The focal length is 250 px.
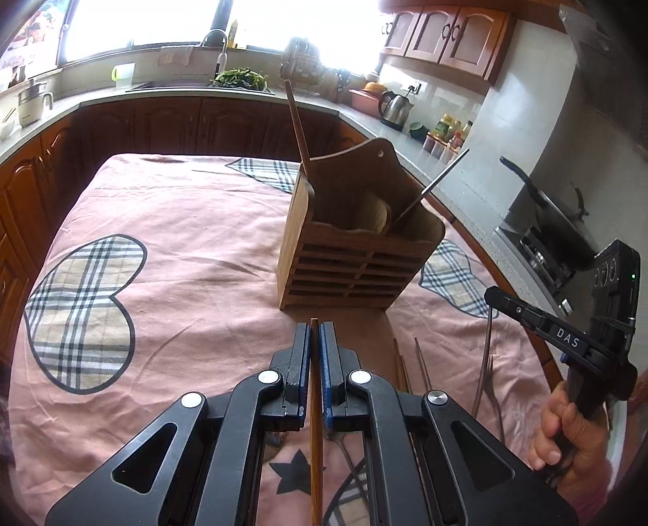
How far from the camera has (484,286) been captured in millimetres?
406

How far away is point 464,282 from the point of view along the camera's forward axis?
1.285ft

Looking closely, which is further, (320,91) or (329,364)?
(320,91)

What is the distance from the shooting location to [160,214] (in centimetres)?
30.3

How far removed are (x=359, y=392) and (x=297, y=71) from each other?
5.383 feet

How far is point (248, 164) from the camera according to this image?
0.48 metres

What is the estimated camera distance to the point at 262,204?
0.38m

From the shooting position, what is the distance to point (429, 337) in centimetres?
28.9

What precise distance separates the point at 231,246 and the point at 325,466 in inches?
10.29

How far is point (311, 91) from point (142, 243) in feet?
4.99

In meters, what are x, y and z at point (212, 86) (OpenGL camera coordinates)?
(-0.528, 0.956, -1.004)

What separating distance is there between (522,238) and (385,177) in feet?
2.10

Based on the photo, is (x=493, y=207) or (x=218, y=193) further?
(x=493, y=207)

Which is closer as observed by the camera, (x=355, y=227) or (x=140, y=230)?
(x=355, y=227)

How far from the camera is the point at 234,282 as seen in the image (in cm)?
26.6

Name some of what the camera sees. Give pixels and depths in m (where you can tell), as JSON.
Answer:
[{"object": "pink tablecloth", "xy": [182, 251], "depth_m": 0.272}, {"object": "slatted wooden utensil holder", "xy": [357, 259], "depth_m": 0.225}, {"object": "wooden chopstick", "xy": [316, 437]}, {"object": "pan", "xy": [555, 231]}, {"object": "fork", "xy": [348, 453], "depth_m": 0.169}, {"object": "kettle", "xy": [395, 109], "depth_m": 1.183}]

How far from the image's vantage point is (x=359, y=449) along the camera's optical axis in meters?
0.17

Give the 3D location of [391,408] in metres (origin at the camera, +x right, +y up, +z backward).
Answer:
(0.022, -0.039, -0.058)
